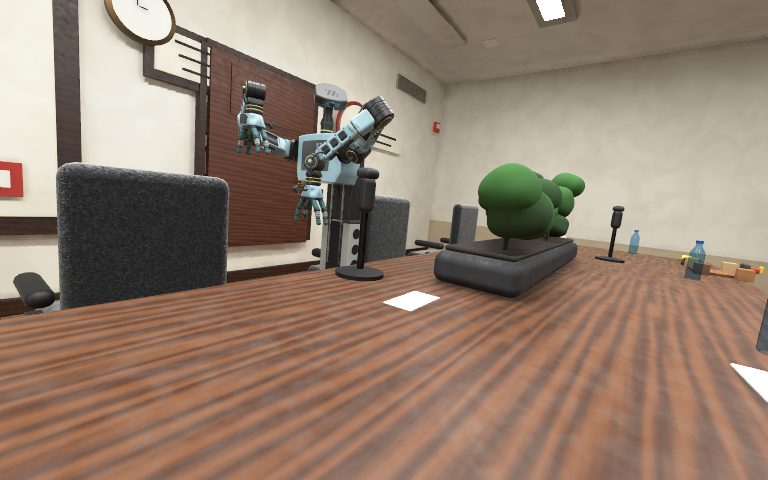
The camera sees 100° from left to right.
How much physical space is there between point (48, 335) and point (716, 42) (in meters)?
6.577

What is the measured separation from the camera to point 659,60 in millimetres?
4549

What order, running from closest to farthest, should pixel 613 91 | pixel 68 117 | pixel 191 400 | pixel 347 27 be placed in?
pixel 191 400
pixel 68 117
pixel 347 27
pixel 613 91

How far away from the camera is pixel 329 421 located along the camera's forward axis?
413mm

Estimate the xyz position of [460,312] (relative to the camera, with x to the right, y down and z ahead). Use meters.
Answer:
(0.208, 0.198, 0.885)

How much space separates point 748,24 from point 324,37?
4.926 m

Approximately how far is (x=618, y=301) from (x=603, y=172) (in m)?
4.758

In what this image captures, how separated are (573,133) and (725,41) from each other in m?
1.867

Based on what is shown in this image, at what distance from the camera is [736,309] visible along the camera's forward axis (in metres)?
1.213

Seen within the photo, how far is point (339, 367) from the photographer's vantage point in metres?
0.545

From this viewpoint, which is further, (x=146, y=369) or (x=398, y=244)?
(x=398, y=244)

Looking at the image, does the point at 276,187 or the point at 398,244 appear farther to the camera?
the point at 276,187

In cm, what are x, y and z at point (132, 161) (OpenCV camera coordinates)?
(-207.6, -64.8, 268.1)

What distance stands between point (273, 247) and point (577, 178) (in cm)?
317.7

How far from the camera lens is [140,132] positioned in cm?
269.5

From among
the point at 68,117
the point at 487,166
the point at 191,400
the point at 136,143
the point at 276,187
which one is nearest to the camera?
the point at 191,400

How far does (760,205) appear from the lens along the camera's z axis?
13.262ft

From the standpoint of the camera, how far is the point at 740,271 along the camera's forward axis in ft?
6.344

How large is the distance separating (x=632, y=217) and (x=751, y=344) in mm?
4842

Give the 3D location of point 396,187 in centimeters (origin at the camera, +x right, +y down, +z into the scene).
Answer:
(21.9, -92.2, 570.2)

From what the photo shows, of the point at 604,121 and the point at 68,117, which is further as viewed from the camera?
the point at 604,121

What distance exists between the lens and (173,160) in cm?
291.6

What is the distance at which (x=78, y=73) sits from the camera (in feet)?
7.550
